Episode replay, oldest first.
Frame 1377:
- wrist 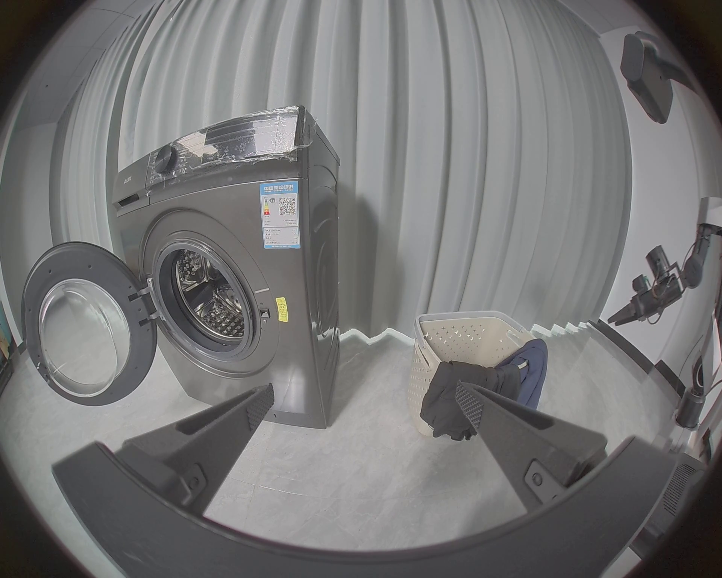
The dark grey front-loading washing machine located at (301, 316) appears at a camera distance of 14.6 in.
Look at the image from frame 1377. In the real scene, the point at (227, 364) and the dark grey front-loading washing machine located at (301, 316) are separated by 12.2 in, point to point.
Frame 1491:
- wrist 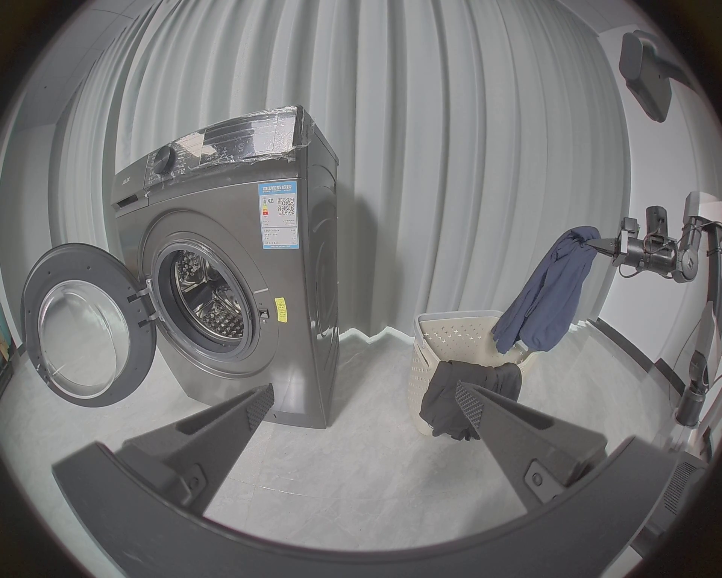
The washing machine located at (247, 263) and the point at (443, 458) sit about 30.0 in from each other.
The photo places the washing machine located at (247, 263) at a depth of 13.1 in.
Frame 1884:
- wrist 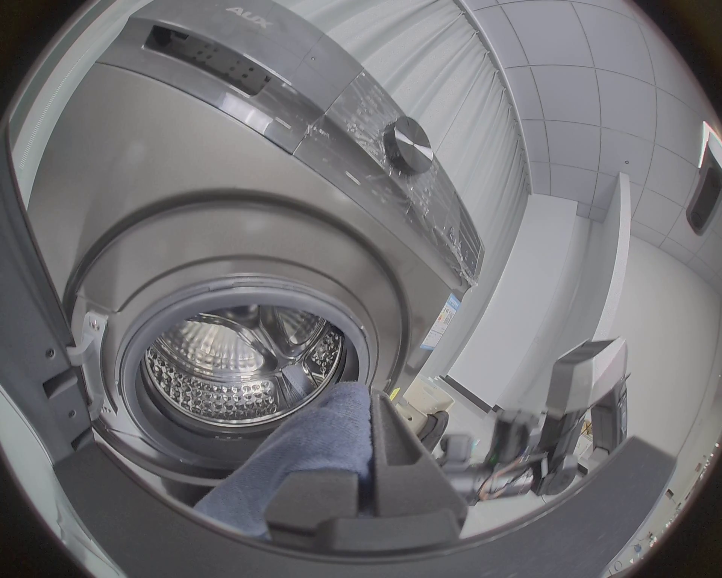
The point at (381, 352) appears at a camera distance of 11.2 in.
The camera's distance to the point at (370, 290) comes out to 8.9 in.
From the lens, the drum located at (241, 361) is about 18.1 in away.
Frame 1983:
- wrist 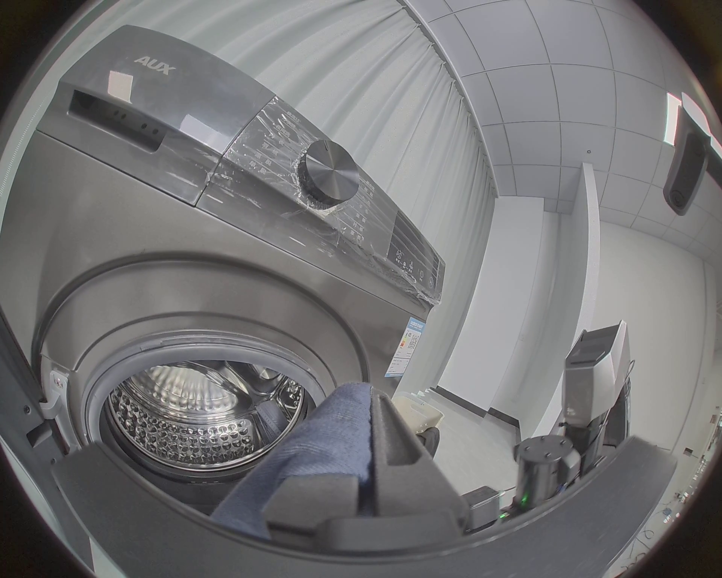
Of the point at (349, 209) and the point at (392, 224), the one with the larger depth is the point at (392, 224).
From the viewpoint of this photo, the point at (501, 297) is 82.9 in away.
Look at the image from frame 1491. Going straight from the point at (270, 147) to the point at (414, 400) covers 29.5 in.
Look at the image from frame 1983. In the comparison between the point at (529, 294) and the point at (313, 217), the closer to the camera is the point at (313, 217).
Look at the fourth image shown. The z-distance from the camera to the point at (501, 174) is 81.1 in.
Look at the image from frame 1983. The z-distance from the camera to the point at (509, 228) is 88.3 in.
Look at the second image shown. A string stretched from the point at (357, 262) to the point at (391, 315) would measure 14.3 in.
